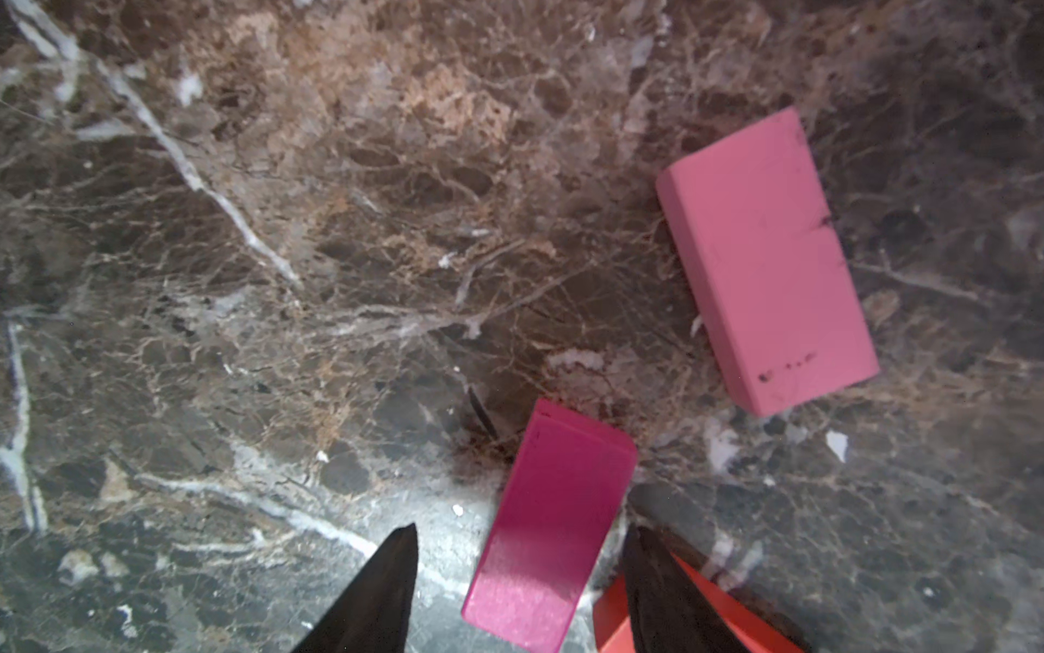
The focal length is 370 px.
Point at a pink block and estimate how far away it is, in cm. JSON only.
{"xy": [741, 196], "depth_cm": 8.3}
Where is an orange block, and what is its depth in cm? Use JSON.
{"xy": [748, 629], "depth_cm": 9.8}
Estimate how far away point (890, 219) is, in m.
0.094
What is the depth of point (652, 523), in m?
0.109
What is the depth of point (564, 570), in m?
0.098
